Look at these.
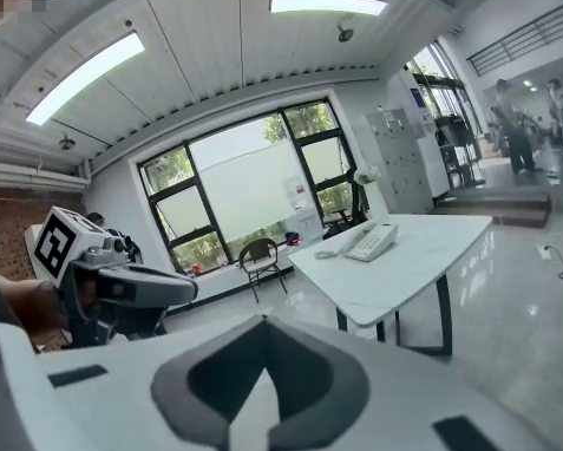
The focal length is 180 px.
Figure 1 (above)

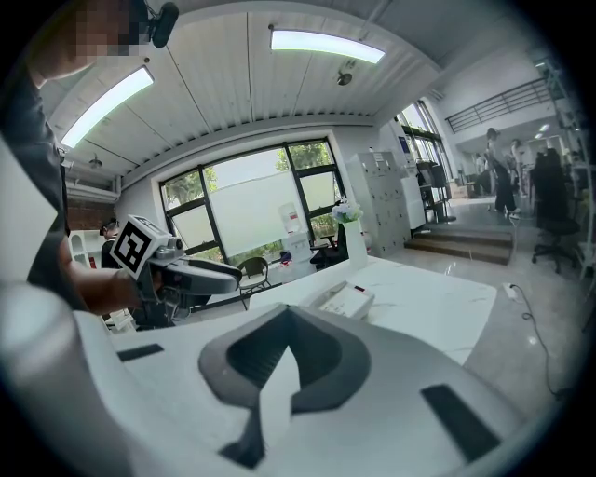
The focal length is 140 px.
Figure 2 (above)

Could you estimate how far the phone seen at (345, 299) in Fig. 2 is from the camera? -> The scene depth at the phone seen at (345, 299) in Fig. 2 is 0.38 m.
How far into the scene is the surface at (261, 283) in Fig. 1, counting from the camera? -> The distance from the camera to the surface at (261, 283) in Fig. 1 is 2.67 m.
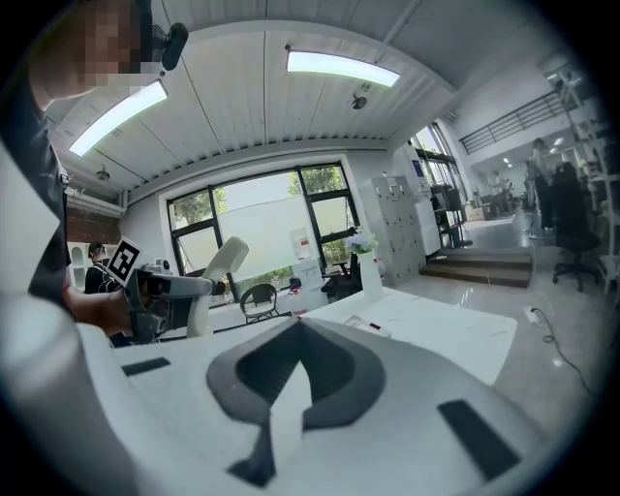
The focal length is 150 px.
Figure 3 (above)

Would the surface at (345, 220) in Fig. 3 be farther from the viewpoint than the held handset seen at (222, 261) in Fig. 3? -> Yes
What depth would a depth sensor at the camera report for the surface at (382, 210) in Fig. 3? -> The surface at (382, 210) in Fig. 3 appears at a camera distance of 2.19 m.
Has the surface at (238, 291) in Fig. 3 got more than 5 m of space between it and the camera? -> No
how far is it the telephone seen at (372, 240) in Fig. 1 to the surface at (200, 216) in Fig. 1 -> Taking depth into account, the telephone seen at (372, 240) in Fig. 1 and the surface at (200, 216) in Fig. 1 are 2.72 m apart.
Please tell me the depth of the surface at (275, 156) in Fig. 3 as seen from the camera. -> The surface at (275, 156) in Fig. 3 is at a depth of 2.32 m.
